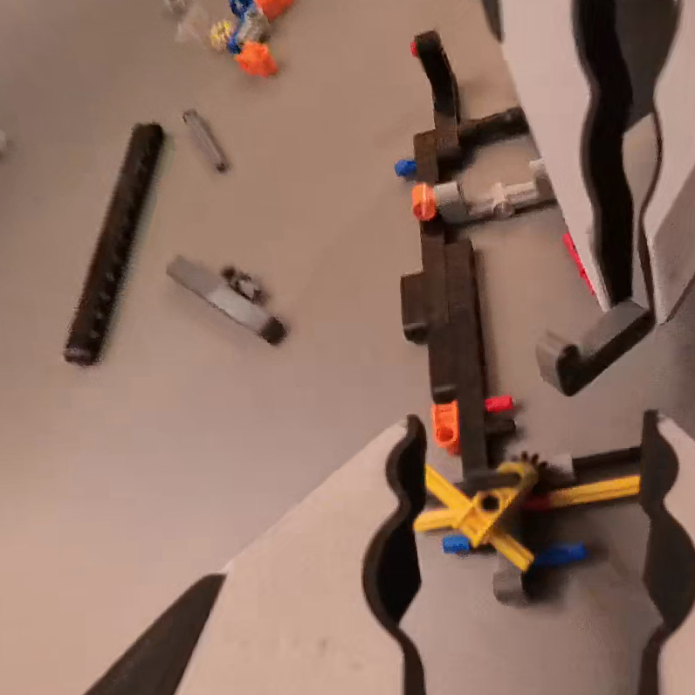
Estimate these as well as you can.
The long black beam located at (112, 242) is how far from the camera? 30.5 cm
Say which is nearer to the lens: the grey beam located at (588, 353) or the lego assembly located at (452, 294). the grey beam
Please report how much more distance separates the camera from pixel (58, 108) than from pixel (207, 624). 28.2 cm
How far back from the lens is pixel (359, 685)? 7.3 cm
Depth to pixel (407, 222), please. 25.9 cm
Which is nearer to the camera, would you say: pixel (49, 251) or pixel (655, 61)? pixel (655, 61)
What distance separates the grey beam located at (588, 353) from the long black beam located at (112, 242)? 20.0 cm
